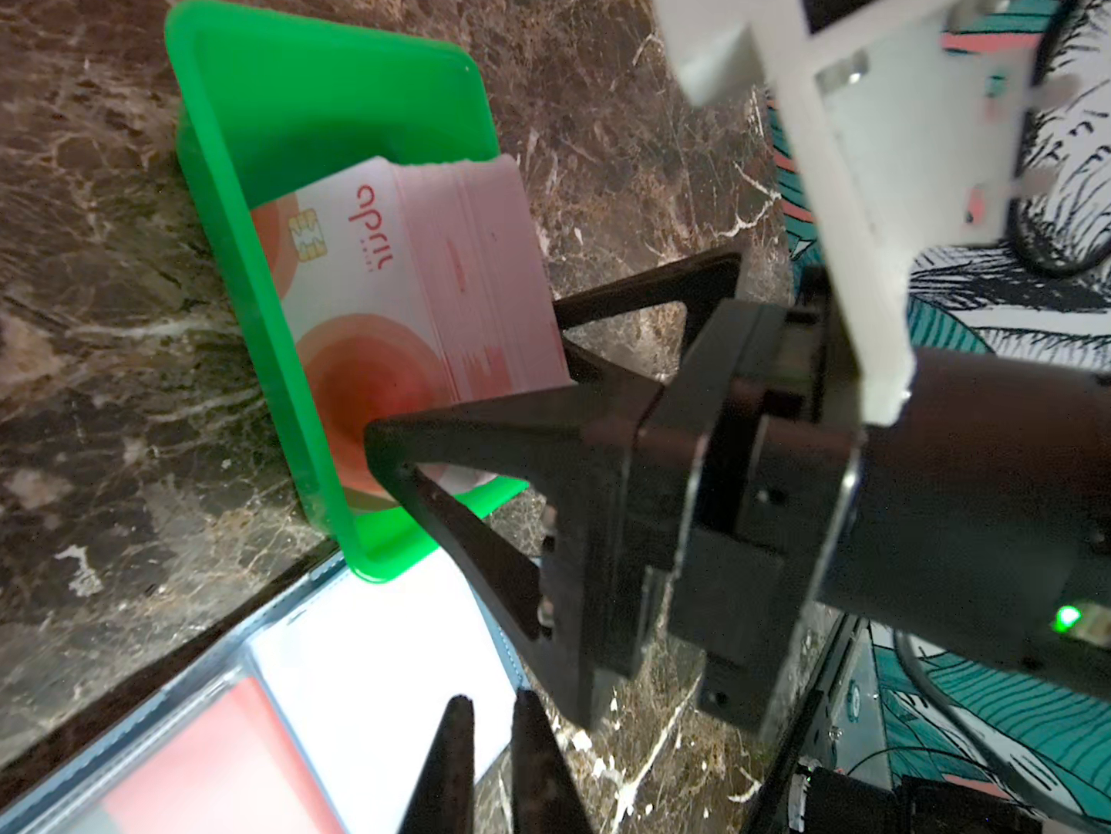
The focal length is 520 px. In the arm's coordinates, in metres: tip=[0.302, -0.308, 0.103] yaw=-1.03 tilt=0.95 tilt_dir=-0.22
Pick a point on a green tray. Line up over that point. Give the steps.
Green tray: pixel (311, 96)
Where the gripper would land: (305, 645)
Gap right in the picture ≈ -0.018 m
Gap up in the picture ≈ 0.141 m
Picture right, in the arm's axes = (cos(yaw), sin(yaw)) = (cos(-1.03), sin(-1.03)) = (0.515, -0.857)
Picture up, in the arm's axes = (-sin(yaw), cos(yaw)) = (0.857, 0.515)
Move = gap right * picture right + gap up * picture up = -0.018 * (0.515, -0.857) + 0.141 * (0.857, 0.515) = (0.112, 0.088) m
Target = tip + move = (0.302, -0.308) + (0.112, 0.088) = (0.414, -0.220) m
Length of the move = sqrt(0.112^2 + 0.088^2) = 0.142 m
Lined up before the move (within 0.02 m)? 0.142 >= 0.02, so no
